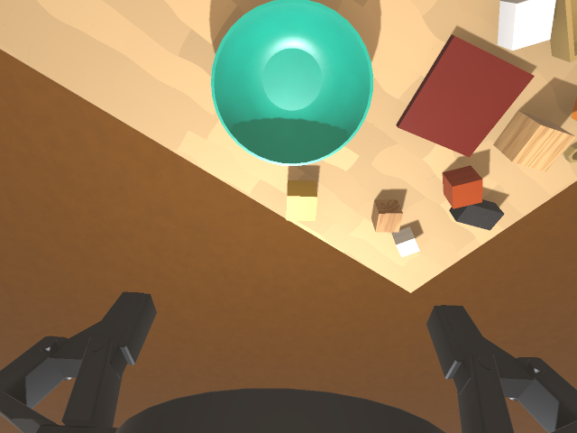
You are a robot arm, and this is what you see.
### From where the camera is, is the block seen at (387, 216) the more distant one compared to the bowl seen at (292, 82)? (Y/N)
Y

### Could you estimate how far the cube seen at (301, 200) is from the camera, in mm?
Estimated at 422 mm.

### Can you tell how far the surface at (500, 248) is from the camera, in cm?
The surface at (500, 248) sits about 161.6 cm away.

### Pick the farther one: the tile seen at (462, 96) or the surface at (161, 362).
That would be the surface at (161, 362).

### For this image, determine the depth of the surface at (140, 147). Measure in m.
Its depth is about 1.323 m.

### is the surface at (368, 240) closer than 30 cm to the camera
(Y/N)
N

